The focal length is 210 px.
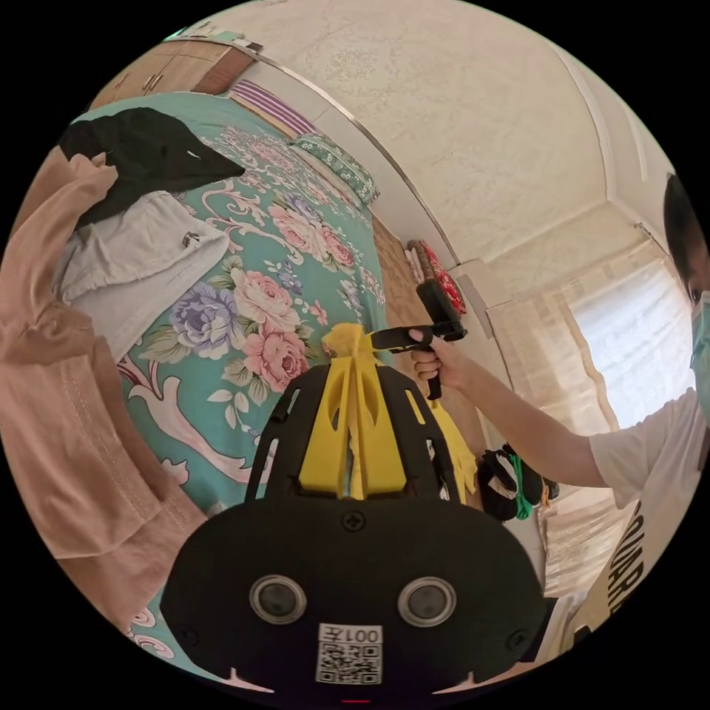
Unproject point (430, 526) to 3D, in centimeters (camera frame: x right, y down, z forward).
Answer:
(2.0, 4.5, 4.5)

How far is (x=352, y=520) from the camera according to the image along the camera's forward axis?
49 mm

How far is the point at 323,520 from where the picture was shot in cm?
4.7

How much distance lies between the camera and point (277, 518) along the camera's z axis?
0.150 ft

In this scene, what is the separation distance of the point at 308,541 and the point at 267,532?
0.01m

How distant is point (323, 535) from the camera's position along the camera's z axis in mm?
43

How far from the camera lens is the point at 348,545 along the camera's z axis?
0.04m

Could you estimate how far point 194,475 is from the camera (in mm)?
170

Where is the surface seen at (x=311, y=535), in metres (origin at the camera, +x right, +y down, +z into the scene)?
(-0.012, 0.046, 0.043)

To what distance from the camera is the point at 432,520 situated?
0.05 metres

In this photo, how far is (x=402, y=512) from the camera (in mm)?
49

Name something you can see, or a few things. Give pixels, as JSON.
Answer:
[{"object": "white garment", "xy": [133, 259]}, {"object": "black garment", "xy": [148, 151]}, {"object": "yellow t-shirt", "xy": [347, 342]}, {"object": "floral bedspread", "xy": [251, 295]}, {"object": "pink garment", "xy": [81, 414]}]
